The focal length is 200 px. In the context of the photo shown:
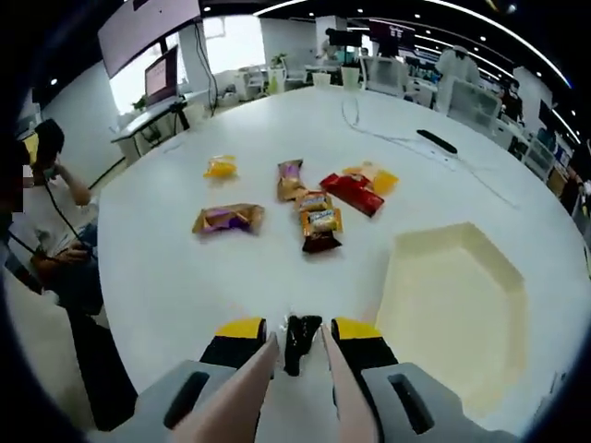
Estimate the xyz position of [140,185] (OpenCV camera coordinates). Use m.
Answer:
(-0.349, -0.098, 0.321)

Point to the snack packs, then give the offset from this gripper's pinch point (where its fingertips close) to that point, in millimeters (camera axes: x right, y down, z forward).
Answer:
(319, 221), offset (8, -62, 58)

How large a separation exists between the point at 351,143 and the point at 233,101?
455.3 cm

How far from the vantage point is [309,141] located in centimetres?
34.8

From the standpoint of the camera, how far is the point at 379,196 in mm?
236

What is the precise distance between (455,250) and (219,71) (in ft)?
16.986

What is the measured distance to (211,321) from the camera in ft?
0.487

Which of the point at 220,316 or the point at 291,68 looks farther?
the point at 291,68

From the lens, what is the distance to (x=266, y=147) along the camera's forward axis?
34.5 centimetres

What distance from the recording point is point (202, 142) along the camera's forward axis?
410 millimetres

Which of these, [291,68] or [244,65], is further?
[244,65]

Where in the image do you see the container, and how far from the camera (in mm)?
(452,304), 133 mm

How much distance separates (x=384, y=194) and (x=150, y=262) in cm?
31.4

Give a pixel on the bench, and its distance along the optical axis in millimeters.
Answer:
(186, 268), 186 millimeters

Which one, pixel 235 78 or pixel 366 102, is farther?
pixel 235 78

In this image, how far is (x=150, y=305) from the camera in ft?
0.510

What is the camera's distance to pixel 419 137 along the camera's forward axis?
0.368 metres

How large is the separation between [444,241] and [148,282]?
0.335 m

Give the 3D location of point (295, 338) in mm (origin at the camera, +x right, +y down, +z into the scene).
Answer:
(-3, 84, 133)

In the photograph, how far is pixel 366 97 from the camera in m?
0.642
